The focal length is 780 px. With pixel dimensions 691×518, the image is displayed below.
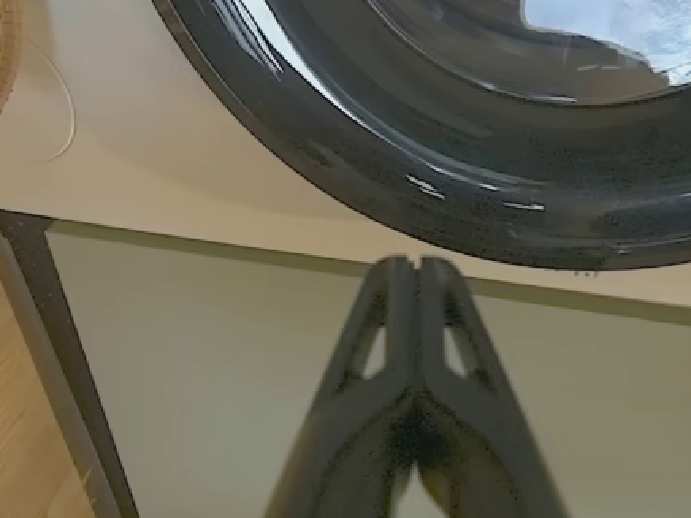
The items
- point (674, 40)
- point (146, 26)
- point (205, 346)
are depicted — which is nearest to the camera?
point (674, 40)

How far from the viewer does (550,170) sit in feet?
1.407

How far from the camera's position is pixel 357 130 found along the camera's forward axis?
0.438 meters

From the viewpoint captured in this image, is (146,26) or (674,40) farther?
(146,26)

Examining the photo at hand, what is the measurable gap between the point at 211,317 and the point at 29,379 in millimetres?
263

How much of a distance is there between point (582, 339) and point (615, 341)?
0.023m

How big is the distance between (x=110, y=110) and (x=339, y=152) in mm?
186

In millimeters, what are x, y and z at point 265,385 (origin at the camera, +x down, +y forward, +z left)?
(105, 675, 65)

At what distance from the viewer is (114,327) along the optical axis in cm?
68.5

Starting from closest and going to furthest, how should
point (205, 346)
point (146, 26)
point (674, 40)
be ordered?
point (674, 40) → point (146, 26) → point (205, 346)

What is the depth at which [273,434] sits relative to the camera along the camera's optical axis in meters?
0.716

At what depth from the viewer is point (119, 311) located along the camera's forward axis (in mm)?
672

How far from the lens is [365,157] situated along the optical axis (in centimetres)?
44.3

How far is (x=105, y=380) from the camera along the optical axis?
0.744 m

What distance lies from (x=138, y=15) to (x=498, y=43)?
0.225m

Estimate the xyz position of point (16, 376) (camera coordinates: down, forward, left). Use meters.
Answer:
(0.109, 0.774, 0.308)

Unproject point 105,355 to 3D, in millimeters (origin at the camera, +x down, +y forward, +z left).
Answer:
(84, 717, 210)

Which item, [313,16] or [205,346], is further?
[205,346]

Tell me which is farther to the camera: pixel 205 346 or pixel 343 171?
pixel 205 346

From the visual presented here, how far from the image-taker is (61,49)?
51.7cm

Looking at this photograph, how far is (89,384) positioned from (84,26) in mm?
386

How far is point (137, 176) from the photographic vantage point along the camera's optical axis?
1.858 ft

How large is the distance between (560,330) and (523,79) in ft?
0.631
